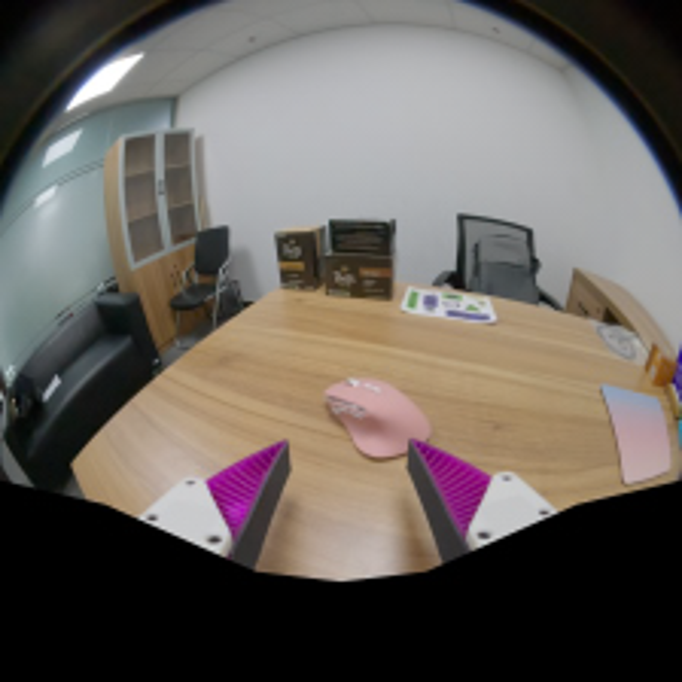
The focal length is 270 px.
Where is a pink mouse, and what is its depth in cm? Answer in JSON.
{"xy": [379, 421], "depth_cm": 24.7}
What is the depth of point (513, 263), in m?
0.974
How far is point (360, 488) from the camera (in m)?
0.216
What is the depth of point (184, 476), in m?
0.219
